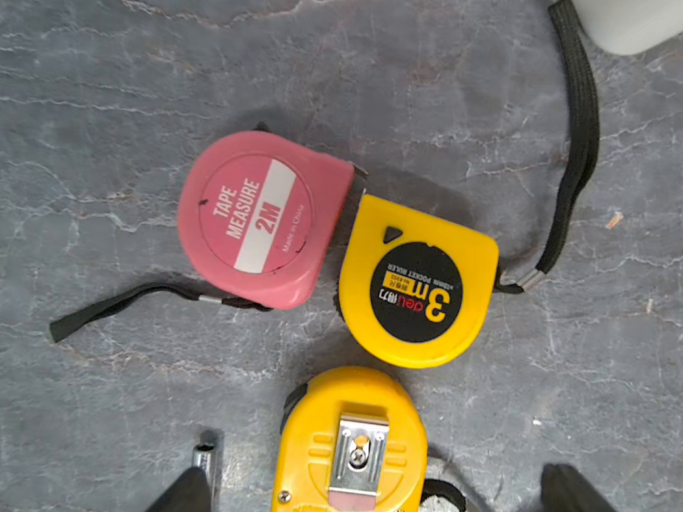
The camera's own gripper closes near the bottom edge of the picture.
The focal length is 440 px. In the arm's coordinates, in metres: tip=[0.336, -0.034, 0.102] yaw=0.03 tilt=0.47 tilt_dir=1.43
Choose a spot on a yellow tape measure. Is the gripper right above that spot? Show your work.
Yellow tape measure: at (352, 451)
Where the gripper would land: (356, 388)
Error right in the picture ~ -0.002 m
Error up in the picture ~ -0.021 m
Picture right, in the arm's axes = (cos(yaw), sin(yaw)) = (cos(0.03), sin(0.03)) = (1.000, 0.030)
Picture up, in the arm's axes = (-sin(yaw), cos(yaw)) = (-0.030, 1.000)
Move = error right * picture right + error up * picture up = -0.002 * (1.000, 0.030) + (-0.021) * (-0.030, 1.000) = (-0.001, -0.021) m
New position = tip + move = (0.336, -0.034) + (-0.001, -0.021) = (0.335, -0.055) m
Length of the move = sqrt((-0.001)**2 + (-0.021)**2) = 0.021 m
Lined up (within 0.02 m)? 0.021 >= 0.02, so no
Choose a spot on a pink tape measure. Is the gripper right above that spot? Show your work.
Pink tape measure: at (261, 222)
Where the gripper would land: (356, 388)
Error right in the picture ~ -0.035 m
Error up in the picture ~ 0.060 m
Picture right, in the arm's axes = (cos(yaw), sin(yaw)) = (cos(0.03), sin(0.03)) = (1.000, 0.030)
Picture up, in the arm's axes = (-sin(yaw), cos(yaw)) = (-0.030, 1.000)
Move = error right * picture right + error up * picture up = -0.035 * (1.000, 0.030) + 0.060 * (-0.030, 1.000) = (-0.037, 0.059) m
New position = tip + move = (0.336, -0.034) + (-0.037, 0.059) = (0.299, 0.025) m
Length of the move = sqrt((-0.037)**2 + 0.059**2) = 0.070 m
Lined up (within 0.02 m)? 0.070 >= 0.02, so no
